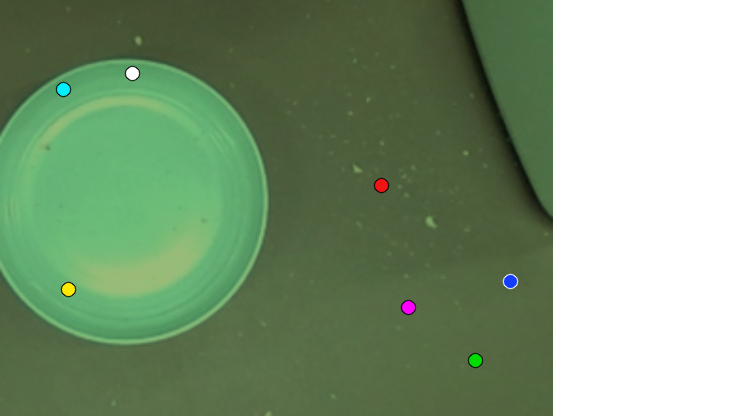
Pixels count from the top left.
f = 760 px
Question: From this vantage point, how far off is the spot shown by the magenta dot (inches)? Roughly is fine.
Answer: 23 inches.

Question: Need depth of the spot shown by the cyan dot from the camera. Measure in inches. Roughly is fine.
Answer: 21 inches.

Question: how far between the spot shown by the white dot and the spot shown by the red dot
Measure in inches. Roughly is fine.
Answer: 8 inches.

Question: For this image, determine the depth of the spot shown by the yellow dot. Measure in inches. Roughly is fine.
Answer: 21 inches.

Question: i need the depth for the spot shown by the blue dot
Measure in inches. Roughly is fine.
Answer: 23 inches.

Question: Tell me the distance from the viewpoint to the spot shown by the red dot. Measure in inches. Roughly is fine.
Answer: 23 inches.

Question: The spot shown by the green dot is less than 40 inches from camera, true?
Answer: Yes.

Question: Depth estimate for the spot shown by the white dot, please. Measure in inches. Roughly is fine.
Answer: 21 inches.

